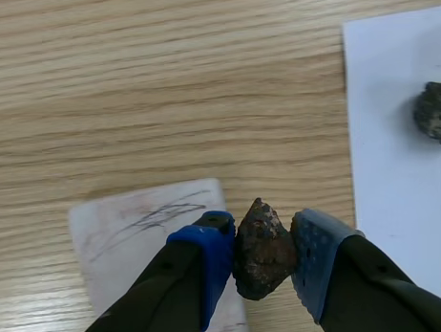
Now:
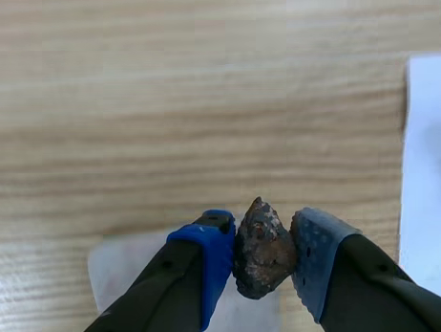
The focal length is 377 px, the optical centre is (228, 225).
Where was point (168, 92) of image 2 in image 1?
[131, 68]
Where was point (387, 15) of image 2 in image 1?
out of view
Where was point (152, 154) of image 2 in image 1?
[121, 124]
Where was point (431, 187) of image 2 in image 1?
[380, 143]
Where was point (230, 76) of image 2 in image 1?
[182, 51]
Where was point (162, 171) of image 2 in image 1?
[130, 138]
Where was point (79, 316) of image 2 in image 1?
[68, 272]
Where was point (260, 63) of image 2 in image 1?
[207, 38]
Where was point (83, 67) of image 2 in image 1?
[60, 52]
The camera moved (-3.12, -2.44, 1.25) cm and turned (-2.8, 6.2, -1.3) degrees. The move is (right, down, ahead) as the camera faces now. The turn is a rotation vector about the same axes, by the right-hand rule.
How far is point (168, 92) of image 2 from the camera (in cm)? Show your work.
In image 1: (131, 68)
Lens distortion: small
Without the rotation = (131, 68) rotated by (2.8, -6.2, 1.3) degrees = (87, 37)
Shift in x = 87 − 168 = -81 px
Pixels from centre = 87 − 228 = -141 px
Depth = (focal length × move right − pixels from centre × move ahead) / shift = (377 × (-3.12) − (-141) × 1.25) / (-81) = (-1176.24 − (-176.25)) / (-81) = -999.99 / (-81) = 12.3 cm
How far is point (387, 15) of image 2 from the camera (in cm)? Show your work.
In image 1: out of view, so can't triangulate
Depth ≈ 12.0 cm
